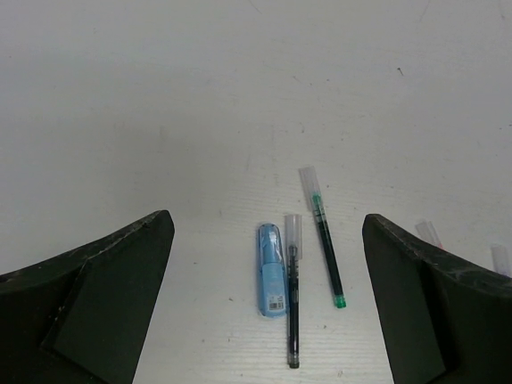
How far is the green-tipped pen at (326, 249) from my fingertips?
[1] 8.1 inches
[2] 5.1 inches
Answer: [1]
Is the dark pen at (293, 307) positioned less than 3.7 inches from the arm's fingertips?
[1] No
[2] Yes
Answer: [1]
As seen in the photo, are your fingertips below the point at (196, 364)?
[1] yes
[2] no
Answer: [2]
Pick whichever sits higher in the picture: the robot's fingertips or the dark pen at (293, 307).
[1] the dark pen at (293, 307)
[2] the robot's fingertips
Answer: [2]
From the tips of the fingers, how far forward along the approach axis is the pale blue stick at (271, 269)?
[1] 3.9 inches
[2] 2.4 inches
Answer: [2]
